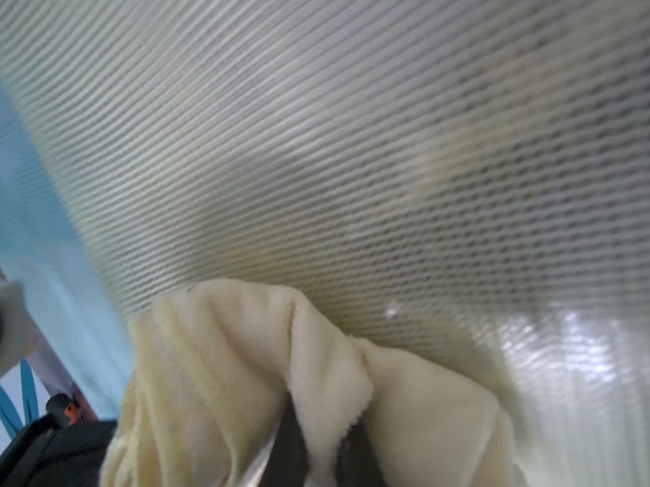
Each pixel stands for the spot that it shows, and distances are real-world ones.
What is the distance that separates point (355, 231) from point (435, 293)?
3.0cm

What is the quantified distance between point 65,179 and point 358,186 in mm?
161

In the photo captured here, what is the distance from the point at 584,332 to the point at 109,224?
19.2cm

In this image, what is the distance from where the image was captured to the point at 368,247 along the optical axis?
0.293ft

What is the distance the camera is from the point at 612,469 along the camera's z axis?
8.4 cm

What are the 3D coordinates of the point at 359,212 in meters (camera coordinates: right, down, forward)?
(0.011, -0.009, 0.086)

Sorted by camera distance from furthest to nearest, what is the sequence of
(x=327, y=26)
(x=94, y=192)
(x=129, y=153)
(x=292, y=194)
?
(x=94, y=192) > (x=129, y=153) > (x=292, y=194) > (x=327, y=26)

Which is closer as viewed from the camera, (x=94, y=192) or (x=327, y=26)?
(x=327, y=26)

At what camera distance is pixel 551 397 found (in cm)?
8.3

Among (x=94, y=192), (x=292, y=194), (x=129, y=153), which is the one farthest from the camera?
(x=94, y=192)

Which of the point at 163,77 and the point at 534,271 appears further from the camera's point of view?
the point at 163,77

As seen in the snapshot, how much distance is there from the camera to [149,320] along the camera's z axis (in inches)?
3.29

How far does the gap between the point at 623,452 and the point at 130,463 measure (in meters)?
0.136

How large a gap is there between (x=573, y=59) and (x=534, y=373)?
7.5 centimetres

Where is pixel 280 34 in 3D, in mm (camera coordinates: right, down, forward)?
(-12, -53, 74)

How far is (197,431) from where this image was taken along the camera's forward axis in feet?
0.247

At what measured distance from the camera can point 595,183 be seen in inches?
2.44

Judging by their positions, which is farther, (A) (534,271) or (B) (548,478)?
(B) (548,478)

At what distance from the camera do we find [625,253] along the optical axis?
0.212ft

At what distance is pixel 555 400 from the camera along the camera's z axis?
3.27 inches

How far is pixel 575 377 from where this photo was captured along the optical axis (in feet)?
0.258

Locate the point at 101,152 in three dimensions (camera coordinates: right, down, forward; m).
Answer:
(-0.099, -0.038, 0.121)

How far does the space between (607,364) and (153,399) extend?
0.393 feet
